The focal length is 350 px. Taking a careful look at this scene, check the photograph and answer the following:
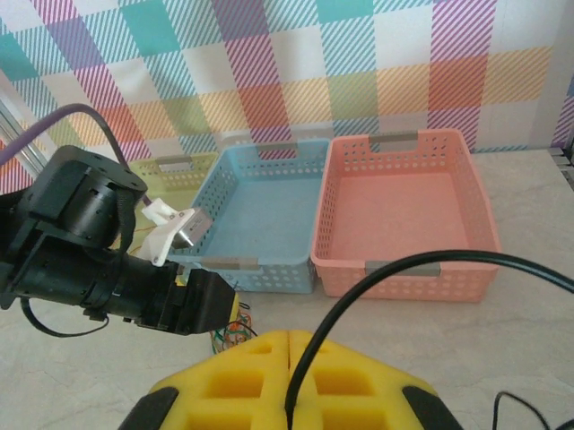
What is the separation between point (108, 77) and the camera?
2.374ft

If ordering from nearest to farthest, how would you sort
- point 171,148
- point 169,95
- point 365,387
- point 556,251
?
point 365,387 < point 556,251 < point 169,95 < point 171,148

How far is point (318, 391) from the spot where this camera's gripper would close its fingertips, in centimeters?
2.3

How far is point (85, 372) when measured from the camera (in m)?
0.47

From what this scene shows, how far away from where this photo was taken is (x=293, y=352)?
0.08m

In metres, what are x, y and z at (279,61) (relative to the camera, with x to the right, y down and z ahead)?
(-0.006, -0.280, 0.634)

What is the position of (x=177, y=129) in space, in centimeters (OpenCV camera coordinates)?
(-23.3, -19.2, 77.6)

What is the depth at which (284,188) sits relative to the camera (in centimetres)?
67.8

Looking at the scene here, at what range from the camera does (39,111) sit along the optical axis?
2.693 feet

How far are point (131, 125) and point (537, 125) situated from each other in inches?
32.16

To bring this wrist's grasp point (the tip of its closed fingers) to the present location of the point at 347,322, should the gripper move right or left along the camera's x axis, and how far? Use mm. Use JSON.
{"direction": "right", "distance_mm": 80}

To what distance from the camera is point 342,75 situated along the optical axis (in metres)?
0.63

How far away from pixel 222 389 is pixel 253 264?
368 mm

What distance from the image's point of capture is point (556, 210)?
505mm

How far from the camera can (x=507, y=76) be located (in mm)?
578

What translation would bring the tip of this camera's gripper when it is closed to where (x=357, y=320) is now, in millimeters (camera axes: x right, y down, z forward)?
(92, 96, 350)

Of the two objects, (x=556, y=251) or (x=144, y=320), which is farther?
(x=556, y=251)

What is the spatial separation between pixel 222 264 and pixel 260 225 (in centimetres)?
17.4

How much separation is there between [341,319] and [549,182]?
40.5 cm

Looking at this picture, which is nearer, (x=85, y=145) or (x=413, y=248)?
(x=413, y=248)

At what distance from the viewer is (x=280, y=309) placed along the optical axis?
0.48 meters

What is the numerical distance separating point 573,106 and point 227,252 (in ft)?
2.07

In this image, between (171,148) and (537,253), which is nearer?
(537,253)

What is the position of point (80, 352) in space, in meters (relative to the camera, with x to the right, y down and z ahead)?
(-0.287, 0.194, 0.496)

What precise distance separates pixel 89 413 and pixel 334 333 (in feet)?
1.03

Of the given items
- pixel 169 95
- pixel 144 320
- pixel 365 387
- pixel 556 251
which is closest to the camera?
pixel 365 387

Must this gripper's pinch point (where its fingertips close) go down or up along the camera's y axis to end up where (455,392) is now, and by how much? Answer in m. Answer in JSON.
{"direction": "down", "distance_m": 0.146}
